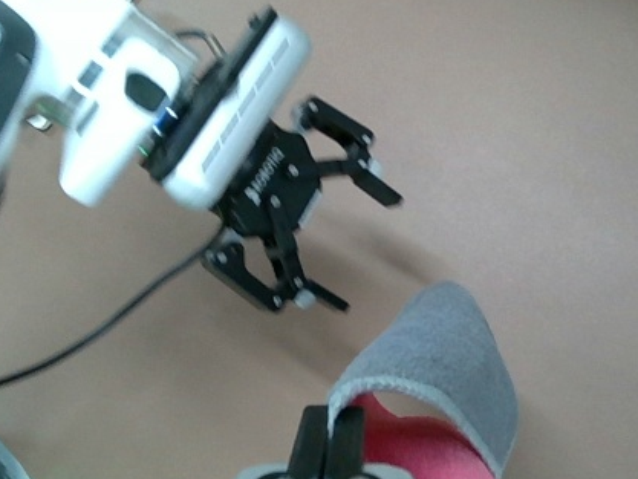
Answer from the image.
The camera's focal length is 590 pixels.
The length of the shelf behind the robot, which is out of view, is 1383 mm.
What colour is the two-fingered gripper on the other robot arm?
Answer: The gripper is black.
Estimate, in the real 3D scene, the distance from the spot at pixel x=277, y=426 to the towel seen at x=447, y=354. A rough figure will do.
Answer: Roughly 49 cm.
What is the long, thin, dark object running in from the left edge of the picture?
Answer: A black cable
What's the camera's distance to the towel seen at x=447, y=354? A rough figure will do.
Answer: Roughly 18 cm.
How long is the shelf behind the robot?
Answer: The shelf is 1383 mm long.
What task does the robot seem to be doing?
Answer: Handling or folding a cloth
